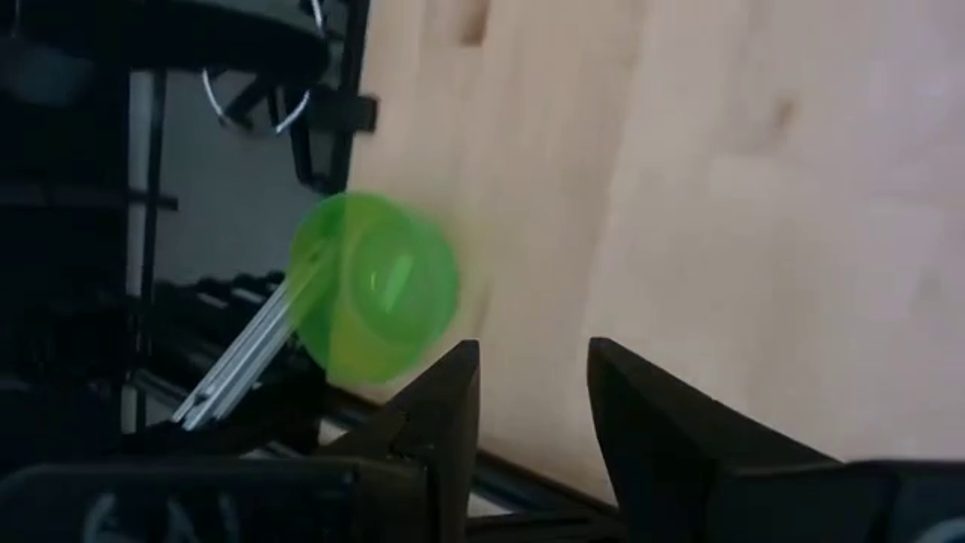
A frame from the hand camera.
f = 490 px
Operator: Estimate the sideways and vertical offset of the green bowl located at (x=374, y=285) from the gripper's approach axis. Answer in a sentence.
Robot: The gripper should go 8.7 cm to the left and 7.1 cm down.
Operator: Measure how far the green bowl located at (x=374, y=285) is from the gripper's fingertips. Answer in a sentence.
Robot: I'd put it at 24.8 cm.
